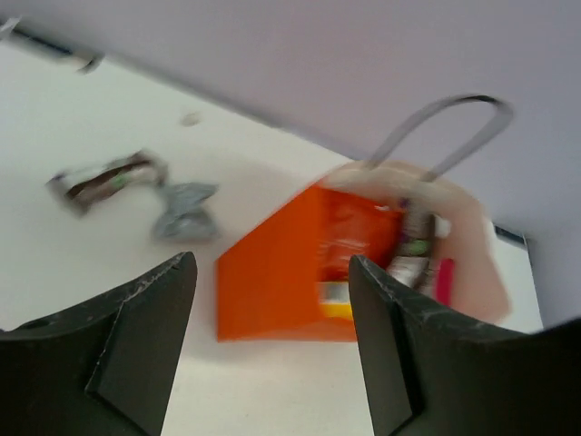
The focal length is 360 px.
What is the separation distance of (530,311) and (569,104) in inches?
18.13

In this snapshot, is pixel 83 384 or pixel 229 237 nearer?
pixel 83 384

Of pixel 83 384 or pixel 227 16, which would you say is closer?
pixel 83 384

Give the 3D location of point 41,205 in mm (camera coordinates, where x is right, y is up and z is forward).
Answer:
(-293, 19, 426)

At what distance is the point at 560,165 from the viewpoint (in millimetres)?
651

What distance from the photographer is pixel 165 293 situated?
0.113 m

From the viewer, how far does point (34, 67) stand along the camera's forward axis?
48.3 cm

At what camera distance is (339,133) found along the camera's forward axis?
655 mm

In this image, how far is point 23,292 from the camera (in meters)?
0.388

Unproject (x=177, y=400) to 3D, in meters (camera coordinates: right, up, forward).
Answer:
(-0.125, -0.211, 0.418)

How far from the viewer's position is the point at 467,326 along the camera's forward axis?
0.243 ft

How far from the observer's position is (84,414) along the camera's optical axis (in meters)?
0.072

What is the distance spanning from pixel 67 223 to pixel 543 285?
3.280 ft

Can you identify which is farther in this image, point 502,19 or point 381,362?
point 502,19

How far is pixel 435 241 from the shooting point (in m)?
0.337

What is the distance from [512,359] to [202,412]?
45.2cm

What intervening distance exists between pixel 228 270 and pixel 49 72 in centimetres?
37.4

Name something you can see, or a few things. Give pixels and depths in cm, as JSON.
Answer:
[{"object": "paper bag", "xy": [272, 291], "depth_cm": 33.2}, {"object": "magenta packet", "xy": [443, 277], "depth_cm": 36.5}, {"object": "red chip bag", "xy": [349, 236], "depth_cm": 33.4}, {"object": "dark wrapper", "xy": [413, 241], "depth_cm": 34.4}]
